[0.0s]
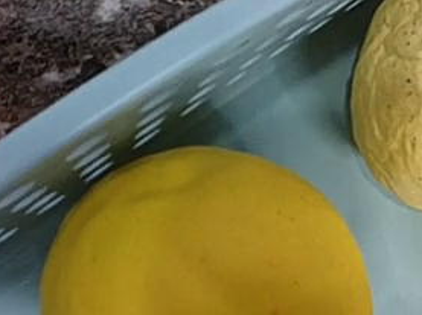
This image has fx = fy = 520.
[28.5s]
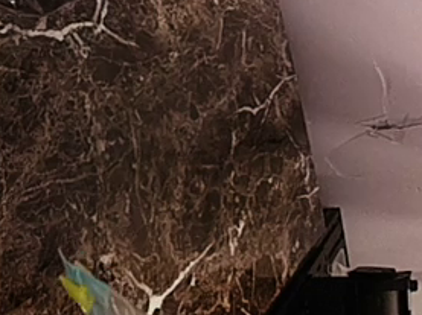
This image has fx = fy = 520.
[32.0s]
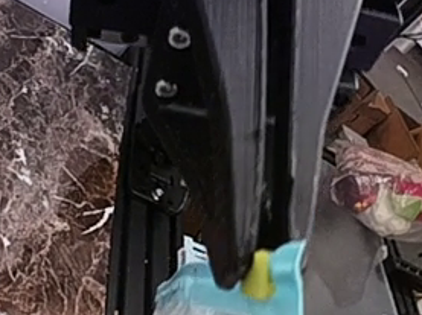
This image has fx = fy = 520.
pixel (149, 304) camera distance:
483 mm
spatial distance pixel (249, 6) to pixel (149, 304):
411 mm
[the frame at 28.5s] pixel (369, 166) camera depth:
794 mm
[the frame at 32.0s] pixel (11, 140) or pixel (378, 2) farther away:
pixel (11, 140)
